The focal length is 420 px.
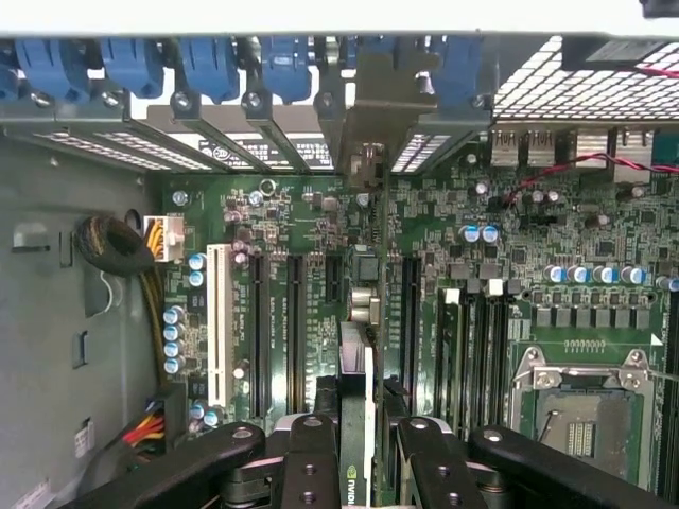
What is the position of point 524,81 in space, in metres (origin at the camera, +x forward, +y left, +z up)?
(0.138, -0.062, 0.059)

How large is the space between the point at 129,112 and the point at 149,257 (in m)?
0.086

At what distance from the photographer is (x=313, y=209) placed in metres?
0.225

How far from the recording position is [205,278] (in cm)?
22.5

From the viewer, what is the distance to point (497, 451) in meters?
0.093

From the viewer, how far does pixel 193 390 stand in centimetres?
22.9

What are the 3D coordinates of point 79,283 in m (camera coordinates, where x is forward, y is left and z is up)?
(0.172, 0.108, -0.010)

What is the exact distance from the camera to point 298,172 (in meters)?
0.221

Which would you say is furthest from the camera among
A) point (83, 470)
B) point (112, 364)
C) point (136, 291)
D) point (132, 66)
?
point (136, 291)

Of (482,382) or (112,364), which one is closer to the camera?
(112,364)

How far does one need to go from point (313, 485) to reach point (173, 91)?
0.343 feet

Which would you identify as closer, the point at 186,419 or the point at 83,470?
the point at 83,470

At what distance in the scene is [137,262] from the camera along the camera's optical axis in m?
0.180

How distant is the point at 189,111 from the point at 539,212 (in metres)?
0.181

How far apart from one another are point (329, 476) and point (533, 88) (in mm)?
140

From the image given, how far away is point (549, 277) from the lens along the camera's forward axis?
0.216 metres

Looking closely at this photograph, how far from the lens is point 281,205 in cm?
22.5
